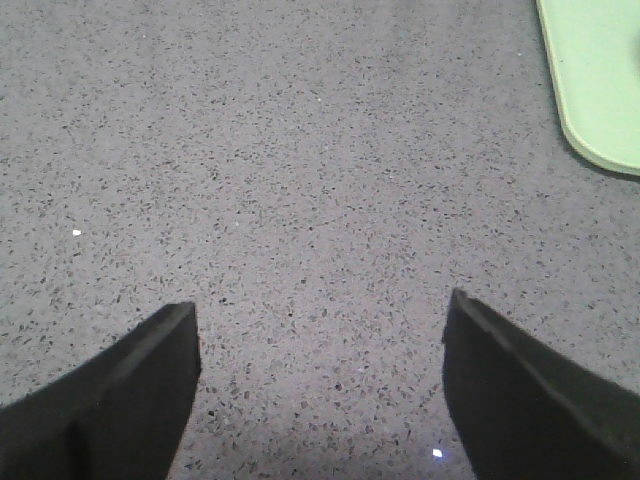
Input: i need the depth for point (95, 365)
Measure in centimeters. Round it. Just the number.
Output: 8
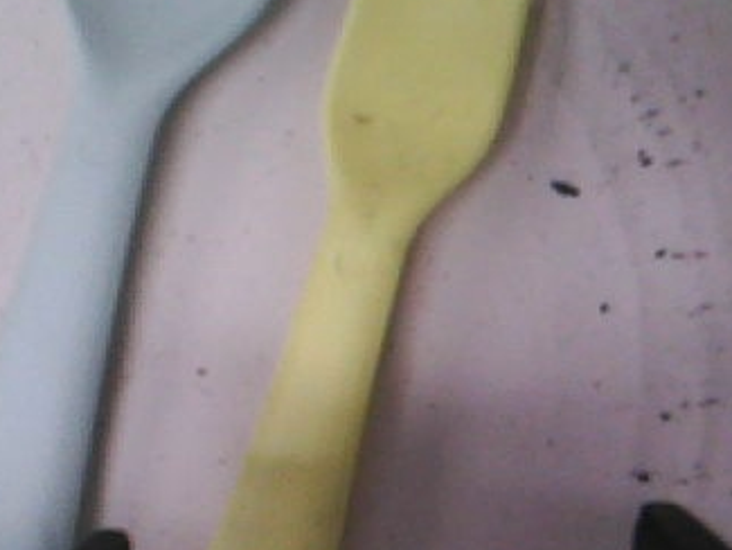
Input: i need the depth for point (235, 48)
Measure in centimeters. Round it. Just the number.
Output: 16
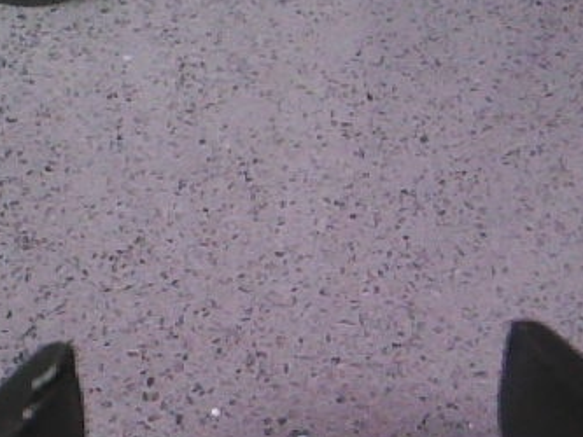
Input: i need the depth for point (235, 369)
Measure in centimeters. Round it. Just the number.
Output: 28
